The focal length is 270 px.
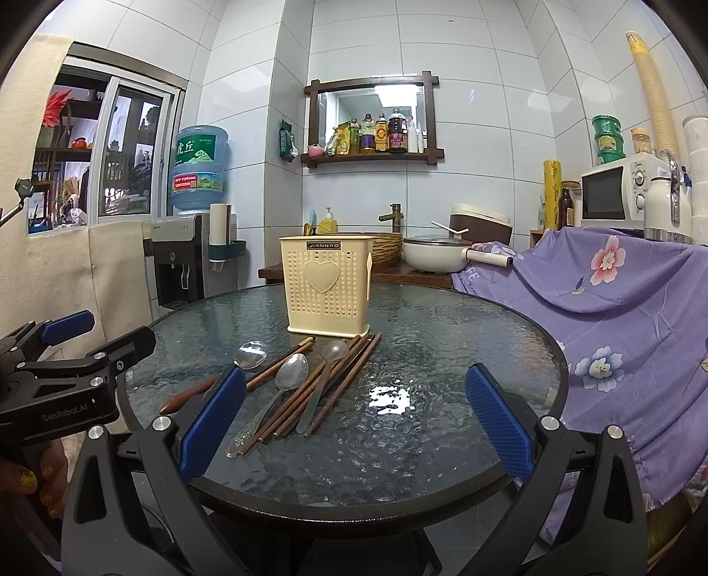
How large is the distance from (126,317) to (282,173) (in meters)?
1.03

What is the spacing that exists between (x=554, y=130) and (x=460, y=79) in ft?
2.02

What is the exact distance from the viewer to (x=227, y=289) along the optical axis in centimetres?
117.5

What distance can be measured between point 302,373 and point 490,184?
1389 millimetres

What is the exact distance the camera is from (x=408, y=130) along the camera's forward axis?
121.9cm

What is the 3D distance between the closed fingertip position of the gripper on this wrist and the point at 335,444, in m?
0.12

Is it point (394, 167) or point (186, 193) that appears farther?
point (394, 167)

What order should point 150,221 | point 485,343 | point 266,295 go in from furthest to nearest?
point 150,221, point 266,295, point 485,343

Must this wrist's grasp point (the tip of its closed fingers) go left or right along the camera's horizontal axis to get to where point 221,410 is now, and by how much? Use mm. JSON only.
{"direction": "left", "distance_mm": 48}

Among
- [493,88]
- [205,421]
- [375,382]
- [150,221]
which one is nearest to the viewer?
[205,421]

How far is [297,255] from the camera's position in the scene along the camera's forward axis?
416 millimetres

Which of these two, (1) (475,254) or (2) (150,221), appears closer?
(1) (475,254)

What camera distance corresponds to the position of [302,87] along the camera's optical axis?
131.1 centimetres

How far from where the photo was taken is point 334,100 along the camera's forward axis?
1350mm

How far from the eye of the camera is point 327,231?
4.692 ft

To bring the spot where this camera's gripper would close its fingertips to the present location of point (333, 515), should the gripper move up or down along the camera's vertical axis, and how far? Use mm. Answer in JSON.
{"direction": "down", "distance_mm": 102}

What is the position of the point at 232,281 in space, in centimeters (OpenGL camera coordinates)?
(-57.0, 2.2, -120.9)

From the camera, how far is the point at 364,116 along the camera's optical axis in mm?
1329

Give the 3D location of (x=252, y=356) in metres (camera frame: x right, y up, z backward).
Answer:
(-0.128, -0.089, -0.321)

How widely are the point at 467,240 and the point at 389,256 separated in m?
0.33

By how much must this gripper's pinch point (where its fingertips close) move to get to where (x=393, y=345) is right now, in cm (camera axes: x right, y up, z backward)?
(6.0, -5.3, -27.4)

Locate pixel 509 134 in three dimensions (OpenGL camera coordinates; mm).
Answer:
(860, 833, -1148)

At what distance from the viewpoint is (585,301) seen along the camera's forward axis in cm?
56.8

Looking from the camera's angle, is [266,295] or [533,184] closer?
[266,295]

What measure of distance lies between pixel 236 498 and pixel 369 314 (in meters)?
0.44

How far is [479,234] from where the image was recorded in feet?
3.55

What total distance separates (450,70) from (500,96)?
0.32m
